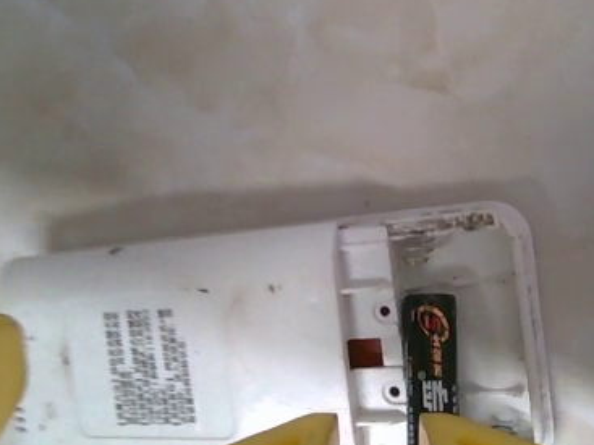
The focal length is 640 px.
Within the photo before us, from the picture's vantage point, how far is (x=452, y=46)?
0.419 ft

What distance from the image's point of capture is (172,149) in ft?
0.52

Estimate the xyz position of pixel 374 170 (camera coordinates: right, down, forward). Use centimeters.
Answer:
(1.7, -1.1, 13.6)

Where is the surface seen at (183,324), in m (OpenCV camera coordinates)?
(-0.023, 0.021, 0.138)

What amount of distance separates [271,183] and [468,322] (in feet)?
0.18

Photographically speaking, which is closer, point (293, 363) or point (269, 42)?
point (293, 363)

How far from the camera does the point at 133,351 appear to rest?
0.14 metres

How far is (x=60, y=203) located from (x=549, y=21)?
0.422 ft

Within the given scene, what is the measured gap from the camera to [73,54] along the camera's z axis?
0.17m

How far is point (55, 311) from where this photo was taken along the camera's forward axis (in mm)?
153

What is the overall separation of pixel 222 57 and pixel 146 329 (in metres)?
0.06

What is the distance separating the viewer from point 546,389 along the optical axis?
0.12 meters

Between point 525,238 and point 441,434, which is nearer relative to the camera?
point 441,434

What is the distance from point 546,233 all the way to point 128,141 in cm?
10.3

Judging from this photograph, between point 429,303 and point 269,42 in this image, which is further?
point 269,42

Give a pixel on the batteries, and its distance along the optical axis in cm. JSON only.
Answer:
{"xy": [432, 366], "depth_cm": 11.7}

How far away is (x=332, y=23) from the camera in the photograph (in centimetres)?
13.9

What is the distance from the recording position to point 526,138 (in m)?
0.12
